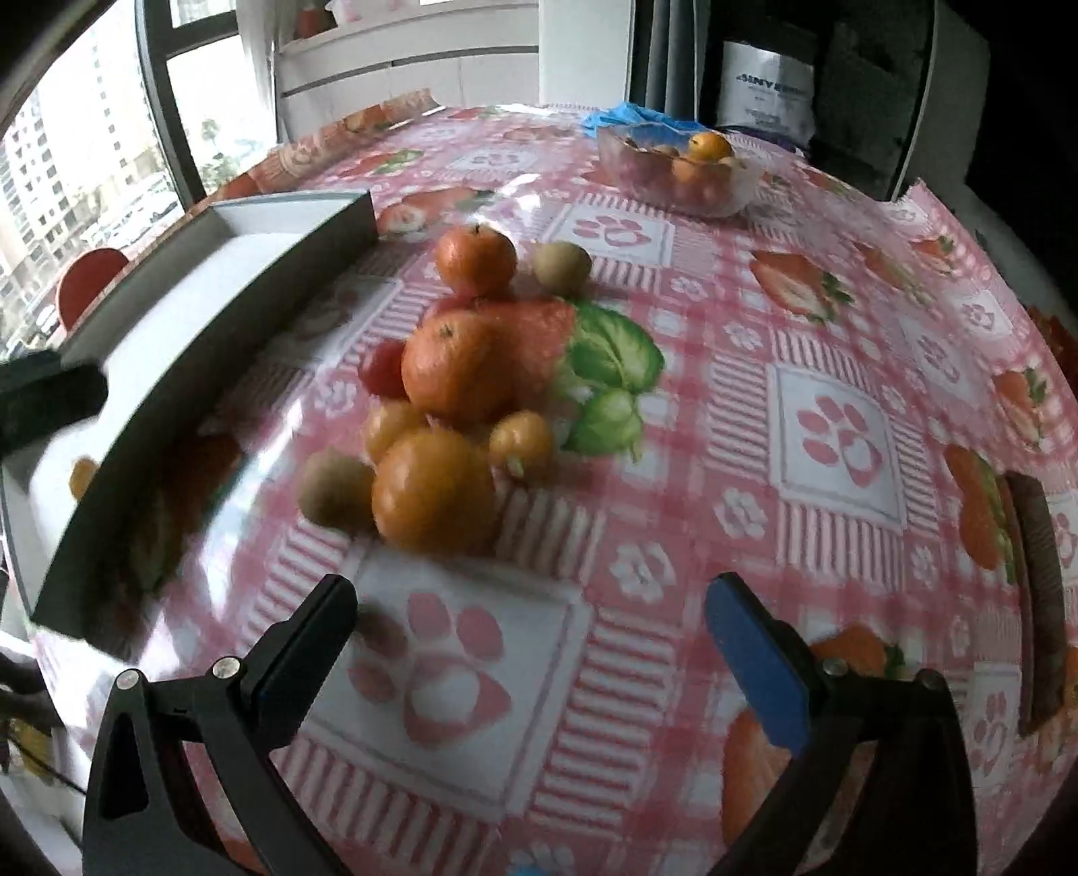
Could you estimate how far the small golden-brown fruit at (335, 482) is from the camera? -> 111 millimeters
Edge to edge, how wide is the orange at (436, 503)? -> 33 millimeters
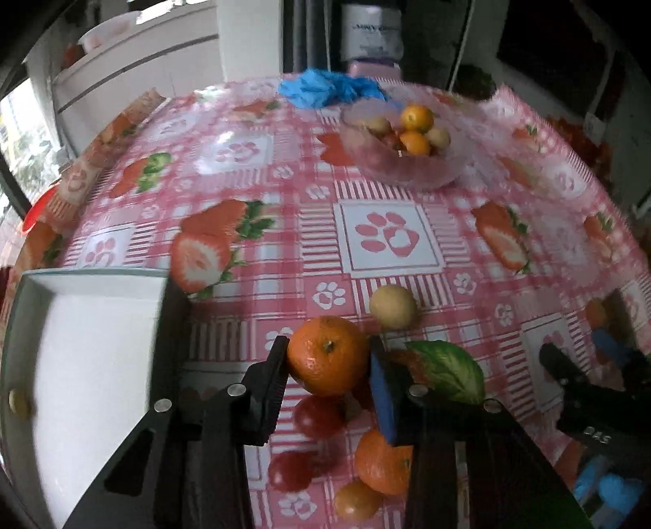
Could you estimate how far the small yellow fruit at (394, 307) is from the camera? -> 134 millimeters
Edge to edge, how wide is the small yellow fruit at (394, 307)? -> 25 millimeters
